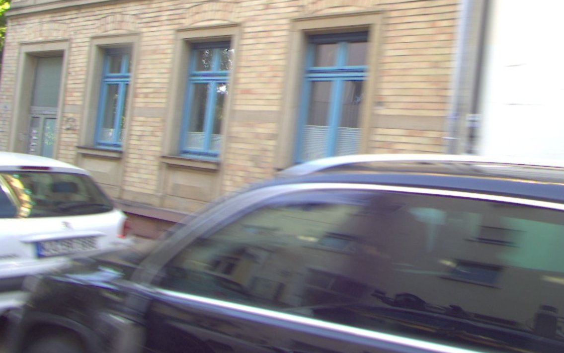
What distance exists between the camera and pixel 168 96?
821 centimetres

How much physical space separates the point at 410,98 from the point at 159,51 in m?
4.64

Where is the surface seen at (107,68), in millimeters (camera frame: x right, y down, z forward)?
(-3172, -1919, 9733)

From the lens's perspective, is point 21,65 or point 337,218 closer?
point 337,218

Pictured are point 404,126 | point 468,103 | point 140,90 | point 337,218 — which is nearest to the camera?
point 337,218

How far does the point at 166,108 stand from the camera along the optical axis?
820cm

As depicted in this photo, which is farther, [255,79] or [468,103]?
[255,79]

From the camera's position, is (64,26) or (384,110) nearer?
(384,110)

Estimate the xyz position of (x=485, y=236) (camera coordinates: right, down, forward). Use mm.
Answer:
(604, 170, 1382)

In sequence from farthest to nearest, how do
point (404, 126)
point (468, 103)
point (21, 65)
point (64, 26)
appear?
point (21, 65) > point (64, 26) > point (404, 126) > point (468, 103)

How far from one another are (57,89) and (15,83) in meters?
1.24

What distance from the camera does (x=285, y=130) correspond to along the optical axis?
21.8ft

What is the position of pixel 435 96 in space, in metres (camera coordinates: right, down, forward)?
(1.72, -0.87, 5.35)

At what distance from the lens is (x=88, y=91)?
961 cm

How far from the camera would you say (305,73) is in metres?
6.75

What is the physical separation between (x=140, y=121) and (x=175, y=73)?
1.05 metres

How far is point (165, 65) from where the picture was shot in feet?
27.3

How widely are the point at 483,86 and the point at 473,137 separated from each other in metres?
0.54

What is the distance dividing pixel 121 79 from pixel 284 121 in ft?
13.4

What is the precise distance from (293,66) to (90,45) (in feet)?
15.7

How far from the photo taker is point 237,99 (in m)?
7.26

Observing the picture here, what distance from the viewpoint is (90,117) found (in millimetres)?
9592

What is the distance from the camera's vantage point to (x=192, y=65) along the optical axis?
827cm
